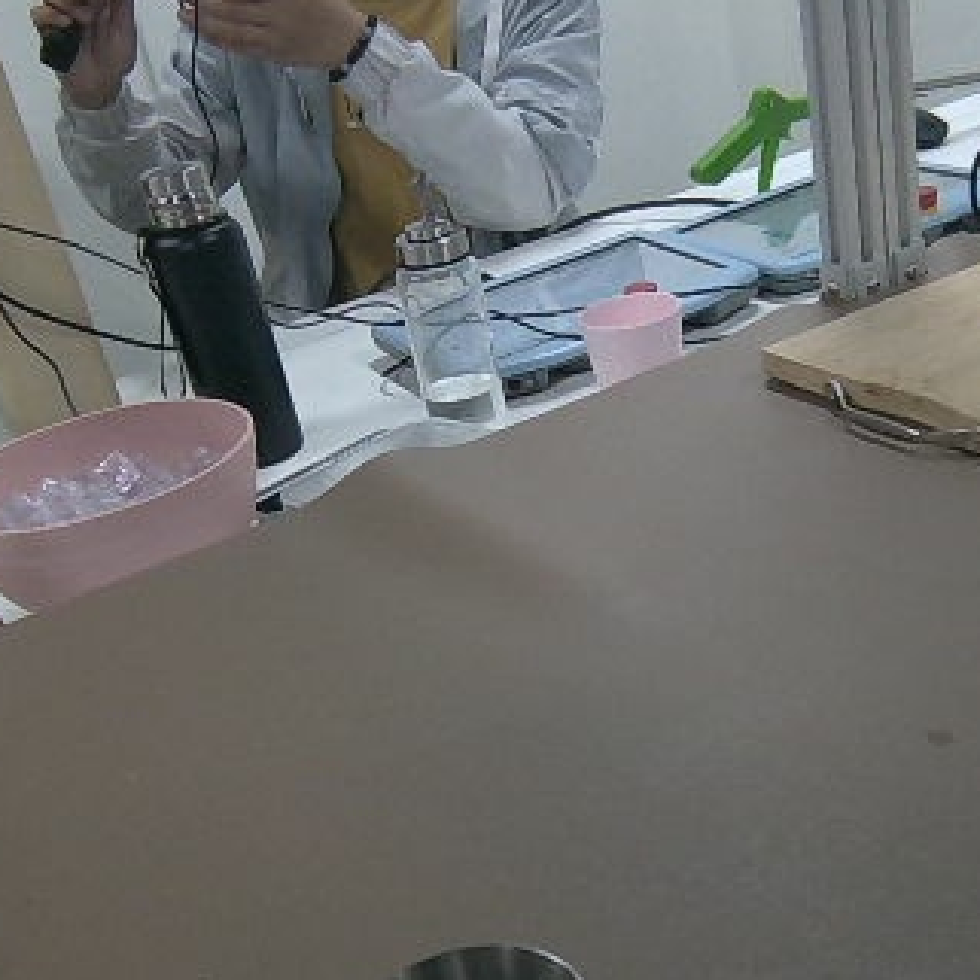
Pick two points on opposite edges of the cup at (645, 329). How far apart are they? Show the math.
Actual span ≈ 6.8 cm
Opposite edges: (589, 348), (679, 318)
Span in pixels = √((679 - 589)² + (348 - 318)²) = 95 px
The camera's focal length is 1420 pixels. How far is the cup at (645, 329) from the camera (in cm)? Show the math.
Depth = focal length · actual span / span in pixels = 1420 · 6.8 / 95 = 101.6 cm
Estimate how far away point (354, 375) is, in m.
1.256
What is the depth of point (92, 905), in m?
0.487
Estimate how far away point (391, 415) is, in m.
1.156
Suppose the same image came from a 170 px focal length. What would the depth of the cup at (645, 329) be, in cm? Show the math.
Depth = focal length · actual span / span in pixels = 170 · 6.8 / 95 = 12.2 cm
